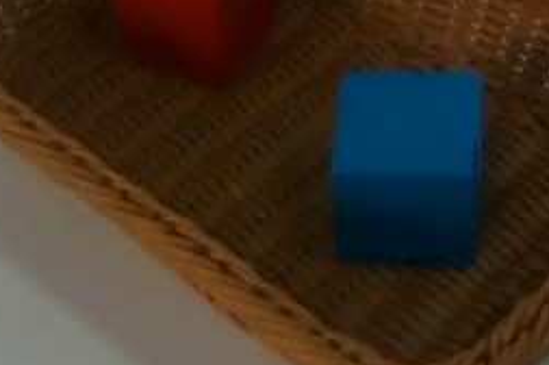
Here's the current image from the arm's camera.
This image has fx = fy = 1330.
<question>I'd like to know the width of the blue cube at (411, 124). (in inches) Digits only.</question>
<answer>2</answer>
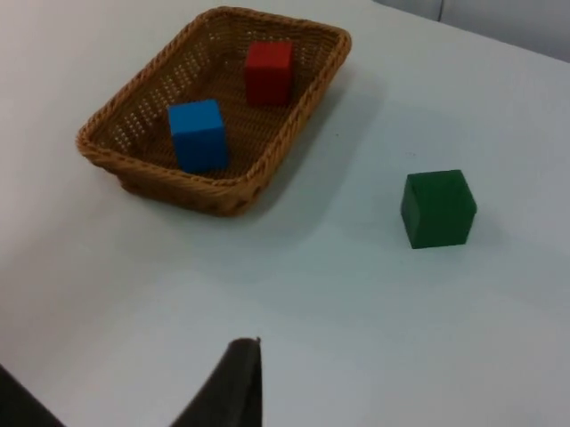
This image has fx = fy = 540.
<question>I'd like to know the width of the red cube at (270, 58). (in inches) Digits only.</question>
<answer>2</answer>
